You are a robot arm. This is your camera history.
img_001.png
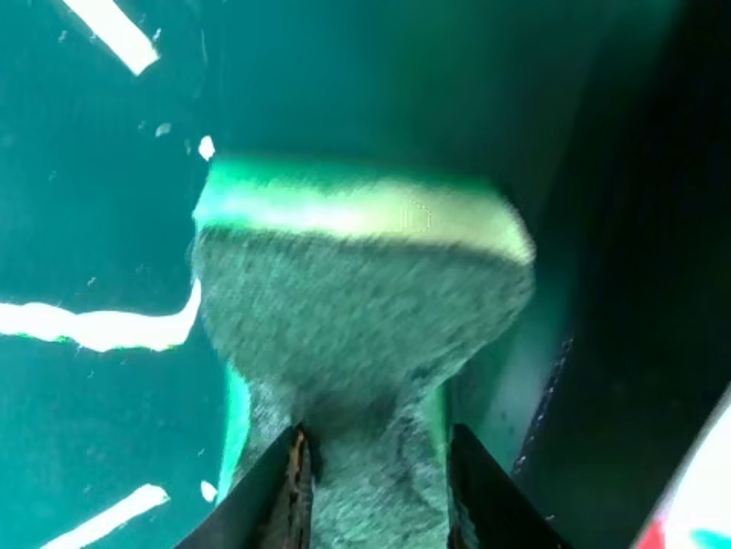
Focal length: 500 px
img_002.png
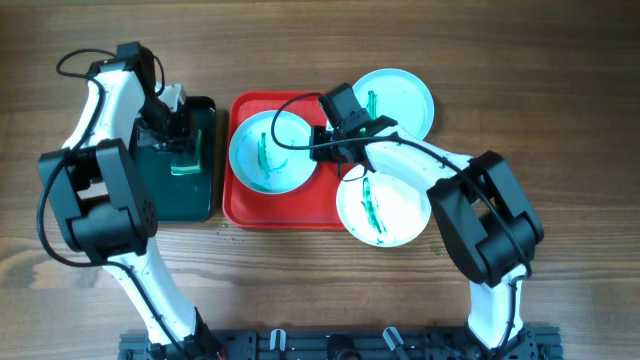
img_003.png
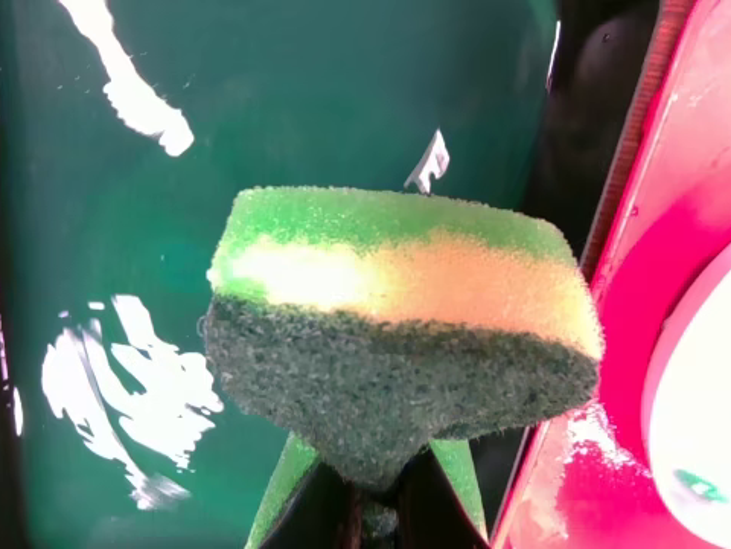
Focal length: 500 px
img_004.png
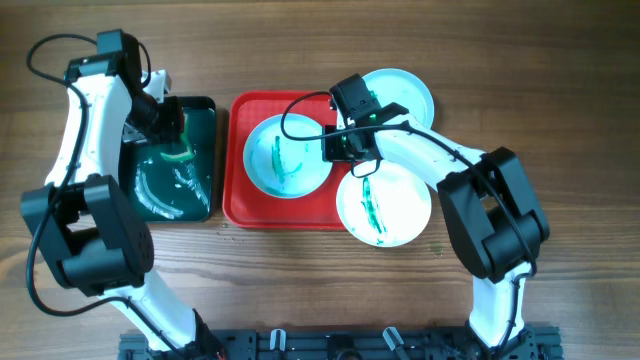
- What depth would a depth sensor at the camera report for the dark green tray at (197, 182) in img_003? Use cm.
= 16.2
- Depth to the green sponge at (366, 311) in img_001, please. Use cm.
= 7.8
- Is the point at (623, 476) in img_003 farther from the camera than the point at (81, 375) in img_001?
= Yep
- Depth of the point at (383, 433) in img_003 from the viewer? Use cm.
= 6.4
